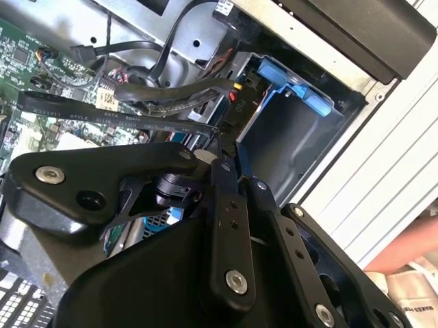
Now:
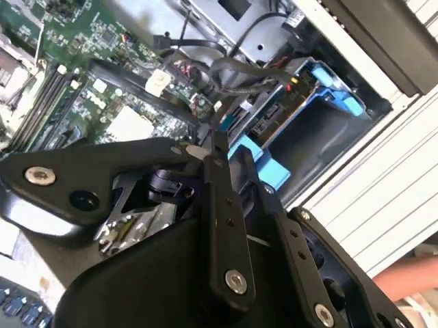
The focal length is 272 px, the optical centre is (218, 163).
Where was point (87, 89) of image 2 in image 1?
[15, 121]
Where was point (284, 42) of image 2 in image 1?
[224, 31]
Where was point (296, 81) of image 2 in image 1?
[240, 87]
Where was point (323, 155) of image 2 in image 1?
[294, 163]
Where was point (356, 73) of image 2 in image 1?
[312, 64]
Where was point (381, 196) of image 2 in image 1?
[370, 176]
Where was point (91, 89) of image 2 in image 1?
[20, 121]
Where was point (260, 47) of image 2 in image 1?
[196, 43]
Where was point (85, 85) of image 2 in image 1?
[12, 117]
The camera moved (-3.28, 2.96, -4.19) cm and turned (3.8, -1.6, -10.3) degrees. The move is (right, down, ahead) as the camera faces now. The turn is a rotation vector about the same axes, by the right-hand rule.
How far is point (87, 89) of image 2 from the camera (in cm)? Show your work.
In image 1: (15, 121)
Lens distortion: small
Without the rotation = (15, 121) rotated by (-3.8, 1.6, 10.3) degrees = (38, 106)
Parallax in x = 38 - 87 = -49 px
Pixels from centre = 38 - 218 = -180 px
Depth = (focal length · move right - pixels from centre · move ahead) / parallax = (272 · (-3.28) - (-180) · (-4.19)) / (-49) = (-892.16 - 754.2) / (-49) = -1646.36 / (-49) = 33.6 cm
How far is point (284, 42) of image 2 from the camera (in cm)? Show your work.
In image 1: (224, 31)
Lens distortion: small
Without the rotation = (224, 31) rotated by (-3.8, 1.6, 10.3) degrees = (253, 56)
Parallax in x = 253 - 284 = -31 px
Pixels from centre = 253 - 218 = 35 px
Depth = (focal length · move right - pixels from centre · move ahead) / parallax = (272 · (-3.28) - 35 · (-4.19)) / (-31) = (-892.16 - (-146.65)) / (-31) = -745.51 / (-31) = 24.0 cm
